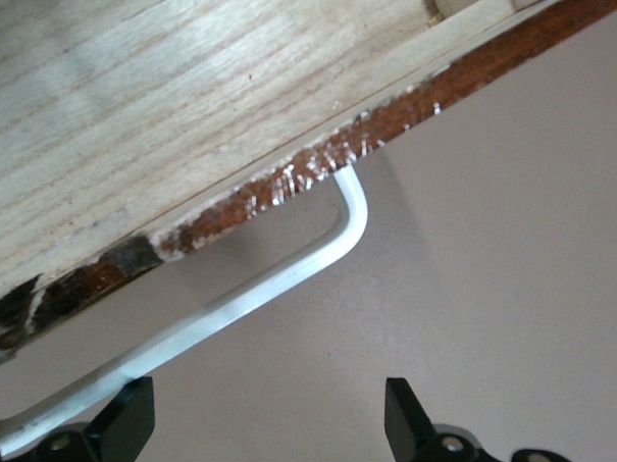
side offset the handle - left: 86 millimetres
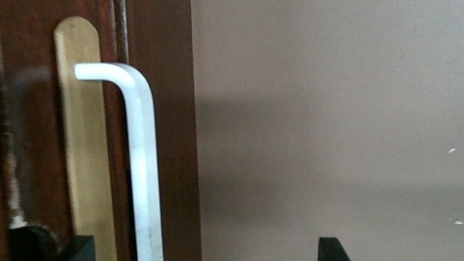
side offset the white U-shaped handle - left: 29 millimetres
